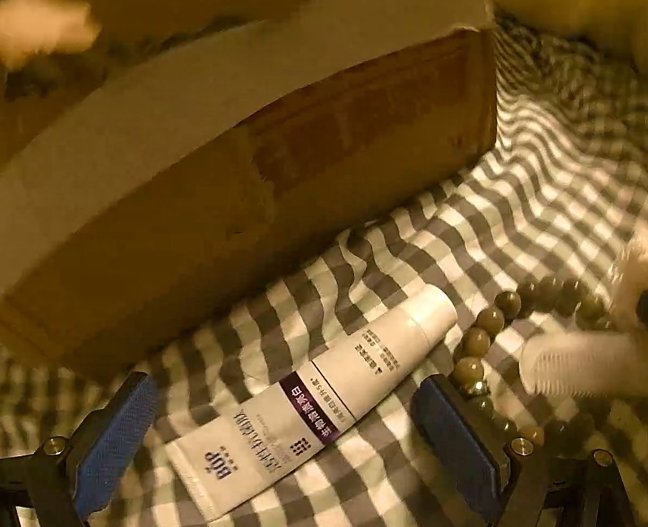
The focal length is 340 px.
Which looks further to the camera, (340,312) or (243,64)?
(340,312)

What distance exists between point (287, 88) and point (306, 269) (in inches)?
2.72

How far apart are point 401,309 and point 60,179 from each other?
0.342 ft

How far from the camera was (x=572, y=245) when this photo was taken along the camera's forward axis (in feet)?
0.389

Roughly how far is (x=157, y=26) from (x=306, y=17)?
40 millimetres

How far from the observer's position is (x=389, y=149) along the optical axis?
125 millimetres

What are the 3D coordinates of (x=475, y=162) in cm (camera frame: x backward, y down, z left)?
(-16.1, -5.4, -8.2)

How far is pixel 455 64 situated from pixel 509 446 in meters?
0.136

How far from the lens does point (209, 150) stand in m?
0.082

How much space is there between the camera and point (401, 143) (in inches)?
4.98

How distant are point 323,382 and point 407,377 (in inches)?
1.16

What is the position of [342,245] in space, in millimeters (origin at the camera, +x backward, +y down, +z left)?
(-136, -7, -8)

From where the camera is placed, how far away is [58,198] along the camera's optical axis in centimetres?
6.0

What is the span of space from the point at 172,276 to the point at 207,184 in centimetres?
3.2

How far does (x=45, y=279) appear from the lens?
0.221ft

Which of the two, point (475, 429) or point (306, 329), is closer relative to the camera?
point (475, 429)

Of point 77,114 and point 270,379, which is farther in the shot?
point 270,379

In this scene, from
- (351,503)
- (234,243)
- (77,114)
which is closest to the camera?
(77,114)

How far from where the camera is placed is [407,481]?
0.082 m

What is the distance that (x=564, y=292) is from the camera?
104mm

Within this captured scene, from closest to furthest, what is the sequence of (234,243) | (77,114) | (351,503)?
1. (77,114)
2. (351,503)
3. (234,243)

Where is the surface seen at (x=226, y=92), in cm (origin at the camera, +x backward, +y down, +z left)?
(-7.5, -4.4, 2.4)

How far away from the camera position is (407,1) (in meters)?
0.085
